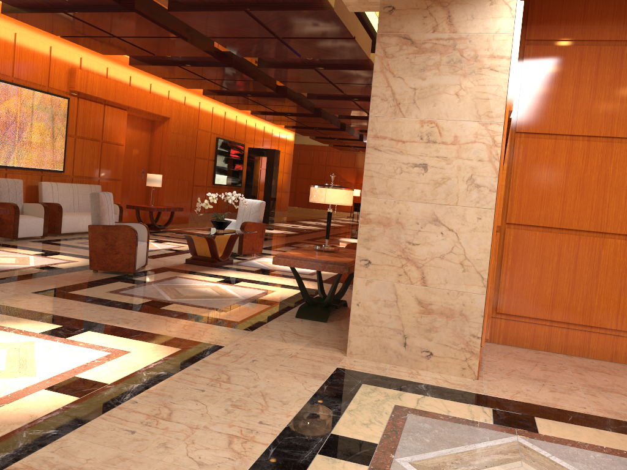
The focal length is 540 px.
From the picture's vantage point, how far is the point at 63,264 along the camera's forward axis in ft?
22.7

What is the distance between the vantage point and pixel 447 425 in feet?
9.74

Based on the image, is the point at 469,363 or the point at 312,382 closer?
the point at 312,382

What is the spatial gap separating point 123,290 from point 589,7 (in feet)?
16.8

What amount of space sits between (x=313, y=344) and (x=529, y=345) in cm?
195

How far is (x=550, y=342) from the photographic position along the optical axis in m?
4.71

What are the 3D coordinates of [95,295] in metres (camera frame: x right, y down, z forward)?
(-2.14, 0.81, 5.33)

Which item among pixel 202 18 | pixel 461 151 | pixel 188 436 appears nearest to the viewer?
pixel 188 436

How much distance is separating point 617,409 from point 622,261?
4.89 feet

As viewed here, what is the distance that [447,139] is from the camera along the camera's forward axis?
12.6ft

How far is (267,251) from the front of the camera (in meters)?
10.3

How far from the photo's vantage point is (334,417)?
2.94 metres

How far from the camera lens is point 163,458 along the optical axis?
2.35 m

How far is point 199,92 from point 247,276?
9.44m

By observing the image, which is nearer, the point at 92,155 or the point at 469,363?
the point at 469,363

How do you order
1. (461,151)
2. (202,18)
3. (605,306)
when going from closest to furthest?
(461,151) → (605,306) → (202,18)

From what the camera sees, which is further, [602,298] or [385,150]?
[602,298]

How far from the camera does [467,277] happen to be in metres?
3.80

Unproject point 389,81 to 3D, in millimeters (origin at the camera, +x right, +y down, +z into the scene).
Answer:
(549, -957, 3943)

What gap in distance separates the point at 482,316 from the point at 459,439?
114cm

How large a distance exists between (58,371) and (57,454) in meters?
1.05

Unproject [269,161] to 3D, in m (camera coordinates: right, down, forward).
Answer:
(-1.47, -1.72, 18.17)

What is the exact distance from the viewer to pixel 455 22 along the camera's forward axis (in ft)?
12.5
